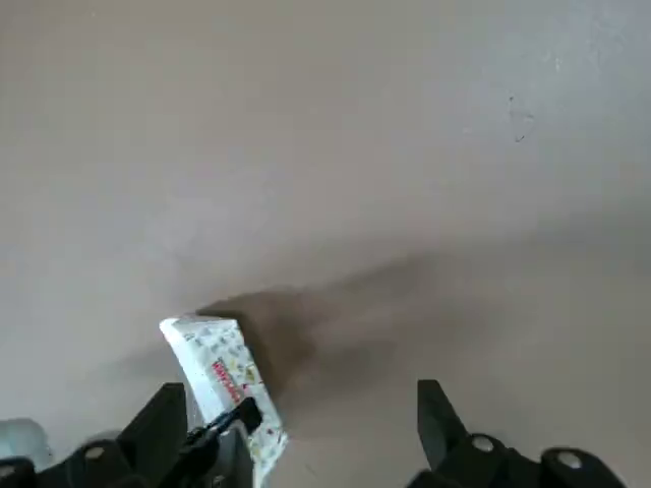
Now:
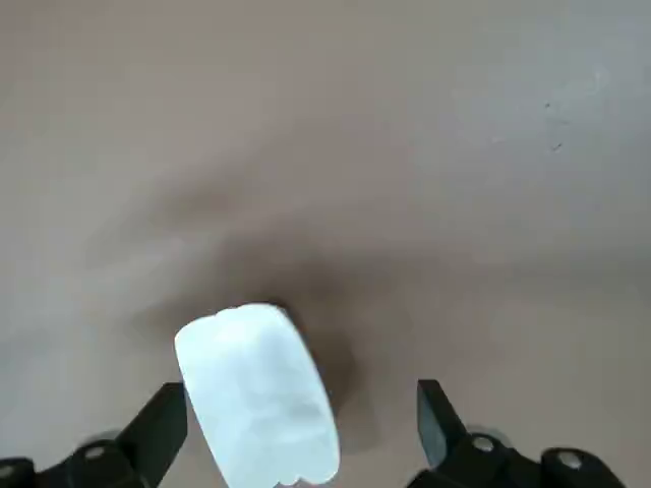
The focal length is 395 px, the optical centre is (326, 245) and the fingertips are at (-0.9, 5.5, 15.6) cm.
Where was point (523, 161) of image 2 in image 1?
[491, 150]
